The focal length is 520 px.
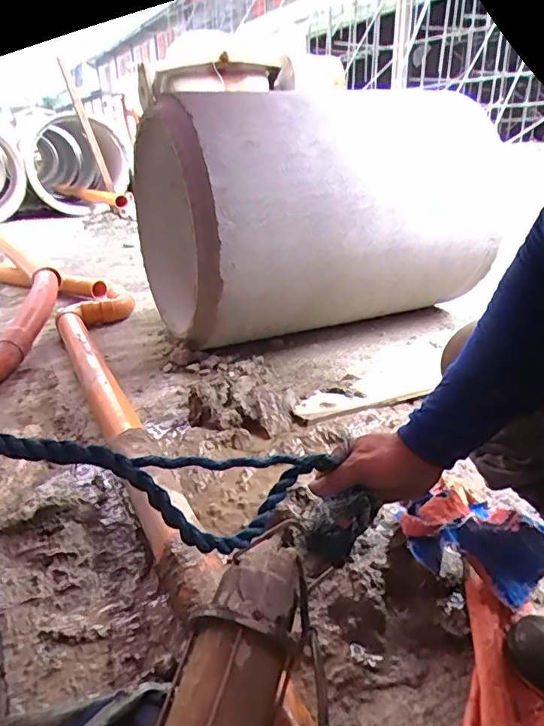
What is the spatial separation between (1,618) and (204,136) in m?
1.113

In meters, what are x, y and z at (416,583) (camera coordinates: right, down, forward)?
(0.205, 0.312, 0.741)

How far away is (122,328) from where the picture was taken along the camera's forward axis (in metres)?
1.875

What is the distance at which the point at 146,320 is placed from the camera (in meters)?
2.010

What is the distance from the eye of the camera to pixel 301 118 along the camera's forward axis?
4.818ft

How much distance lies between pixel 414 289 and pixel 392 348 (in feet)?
0.643

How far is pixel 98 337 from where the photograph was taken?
5.711 feet

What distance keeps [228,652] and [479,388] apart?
34.4 cm

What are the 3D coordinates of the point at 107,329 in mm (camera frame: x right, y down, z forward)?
(-578, -117, 1839)

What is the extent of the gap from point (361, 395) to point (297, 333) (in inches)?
20.06

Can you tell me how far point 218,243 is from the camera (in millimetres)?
1314

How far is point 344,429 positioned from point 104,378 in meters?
0.603

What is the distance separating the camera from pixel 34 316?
1.655 m

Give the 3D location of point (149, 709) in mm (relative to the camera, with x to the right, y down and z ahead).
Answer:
(-126, 355, 537)

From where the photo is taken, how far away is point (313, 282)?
1444mm

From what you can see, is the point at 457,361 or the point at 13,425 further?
the point at 13,425

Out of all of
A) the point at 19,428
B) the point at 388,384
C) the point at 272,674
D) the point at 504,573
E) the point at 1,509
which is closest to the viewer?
the point at 272,674

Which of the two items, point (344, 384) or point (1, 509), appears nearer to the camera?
point (1, 509)

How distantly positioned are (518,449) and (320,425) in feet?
1.720

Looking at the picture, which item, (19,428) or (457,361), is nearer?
(457,361)

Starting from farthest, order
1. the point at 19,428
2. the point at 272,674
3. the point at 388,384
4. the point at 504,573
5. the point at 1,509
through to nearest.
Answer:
1. the point at 388,384
2. the point at 19,428
3. the point at 1,509
4. the point at 504,573
5. the point at 272,674

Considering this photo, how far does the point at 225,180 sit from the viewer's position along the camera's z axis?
4.199ft

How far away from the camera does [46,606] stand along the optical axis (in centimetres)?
78.2
